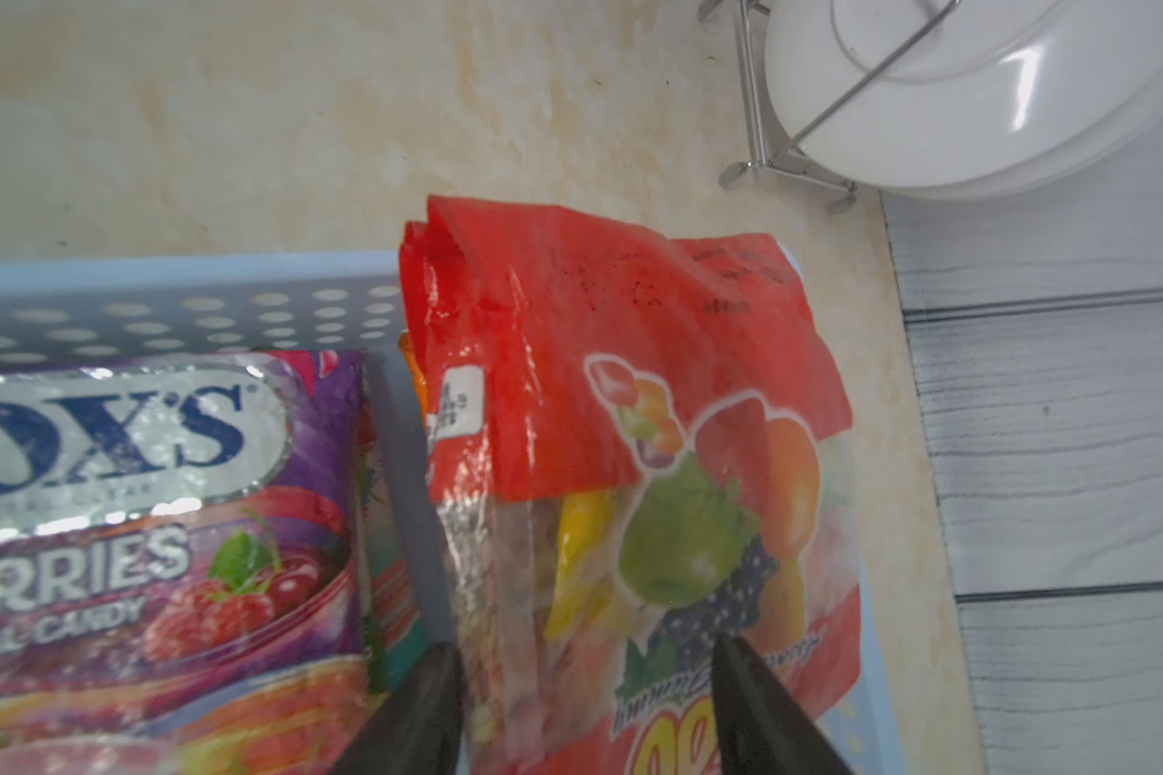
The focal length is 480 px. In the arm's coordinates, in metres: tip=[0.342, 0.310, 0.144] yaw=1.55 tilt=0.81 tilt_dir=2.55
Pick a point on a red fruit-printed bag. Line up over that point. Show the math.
Red fruit-printed bag: at (626, 363)
Where the gripper would land: (593, 649)
Error right in the picture ~ 0.003 m
Error up in the picture ~ 0.052 m
Picture right, in the arm's axes = (cos(yaw), sin(yaw)) = (cos(1.55), sin(1.55)) = (0.021, 1.000)
Picture up, in the arm's axes = (-sin(yaw), cos(yaw)) = (-1.000, 0.021)
Move = error right * picture right + error up * picture up = 0.003 * (0.021, 1.000) + 0.052 * (-1.000, 0.021) = (-0.052, 0.004) m
Target = tip + move = (0.342, 0.310) + (-0.052, 0.004) = (0.290, 0.314) m
Length of the move = sqrt((-0.052)**2 + 0.004**2) = 0.052 m
Already lined up (within 0.02 m)? 0.052 >= 0.02, so no
